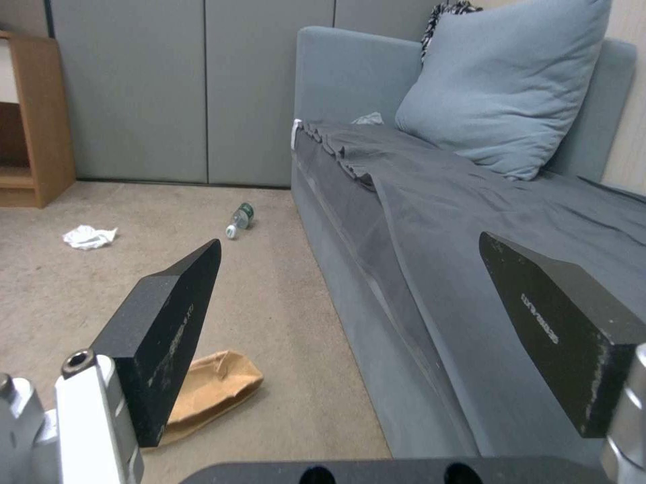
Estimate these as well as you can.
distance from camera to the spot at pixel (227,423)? It's about 53.9 centimeters away.
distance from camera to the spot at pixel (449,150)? It's about 93.8 centimeters away.
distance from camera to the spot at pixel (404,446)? It's about 51.6 centimeters away.
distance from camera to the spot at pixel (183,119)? It's about 135.5 centimeters away.
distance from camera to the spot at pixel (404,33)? It's about 148.3 centimeters away.
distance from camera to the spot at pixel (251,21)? It's about 130.4 centimeters away.
